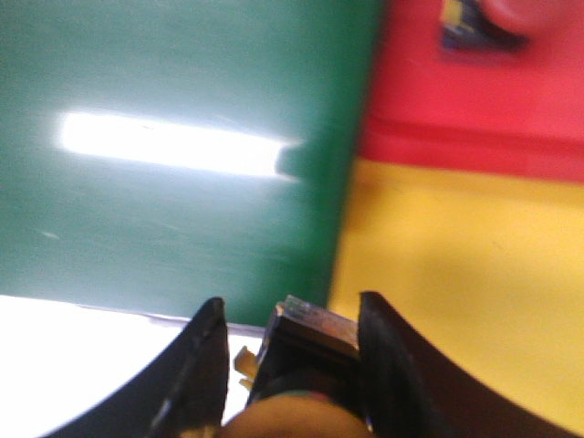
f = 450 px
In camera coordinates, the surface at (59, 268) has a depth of one hundred ninety-four millimetres.
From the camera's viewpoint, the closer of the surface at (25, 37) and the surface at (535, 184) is the surface at (25, 37).
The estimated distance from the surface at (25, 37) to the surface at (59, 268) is ninety-seven millimetres.
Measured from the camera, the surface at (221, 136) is one hundred eighty-three millimetres away.
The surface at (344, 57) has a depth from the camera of one hundred seventy-seven millimetres.
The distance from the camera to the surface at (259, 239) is one hundred eighty-six millimetres.
